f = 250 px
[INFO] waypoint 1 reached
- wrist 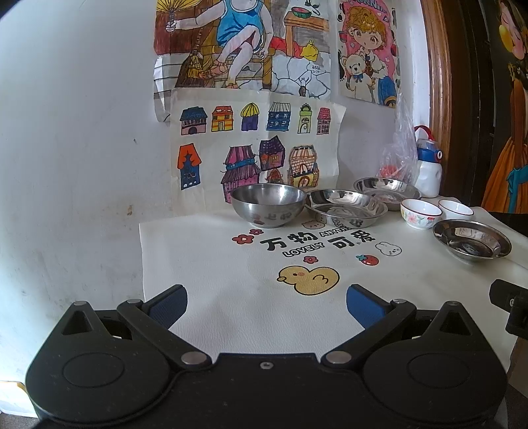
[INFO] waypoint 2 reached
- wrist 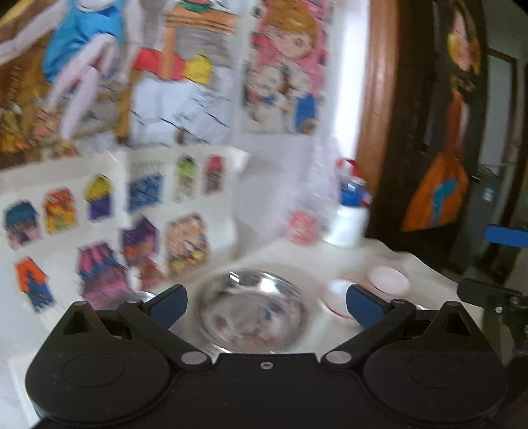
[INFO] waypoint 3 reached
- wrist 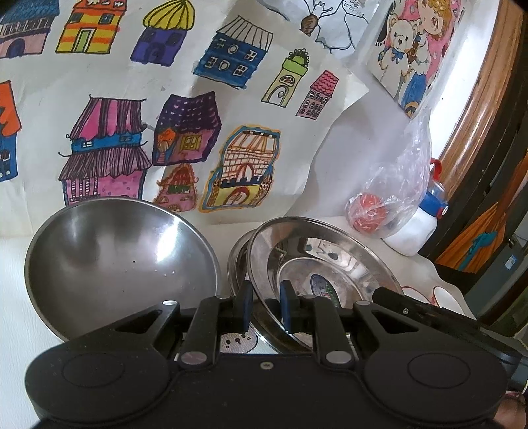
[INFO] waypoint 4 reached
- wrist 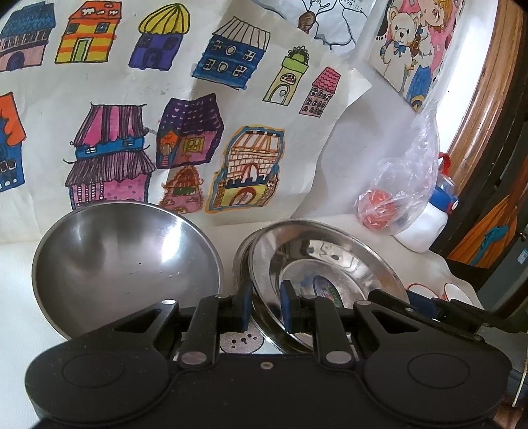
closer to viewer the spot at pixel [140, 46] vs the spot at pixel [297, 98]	spot at pixel [140, 46]
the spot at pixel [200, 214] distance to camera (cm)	25.2
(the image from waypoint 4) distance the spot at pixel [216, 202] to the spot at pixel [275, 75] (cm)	13.9
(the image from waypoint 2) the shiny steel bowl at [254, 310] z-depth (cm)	34.9
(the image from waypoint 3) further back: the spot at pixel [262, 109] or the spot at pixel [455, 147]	spot at pixel [455, 147]
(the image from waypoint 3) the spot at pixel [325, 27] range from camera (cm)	17.9
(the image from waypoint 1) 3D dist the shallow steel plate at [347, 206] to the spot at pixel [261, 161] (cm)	18.8
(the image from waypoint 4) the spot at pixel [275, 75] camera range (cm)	19.6
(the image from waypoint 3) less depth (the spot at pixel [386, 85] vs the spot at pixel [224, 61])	spot at pixel [224, 61]
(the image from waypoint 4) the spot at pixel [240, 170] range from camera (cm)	24.8
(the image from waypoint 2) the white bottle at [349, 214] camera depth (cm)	51.5
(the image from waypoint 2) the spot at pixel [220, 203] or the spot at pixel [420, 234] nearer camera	spot at pixel [220, 203]
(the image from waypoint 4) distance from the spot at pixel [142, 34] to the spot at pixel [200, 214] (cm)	18.2
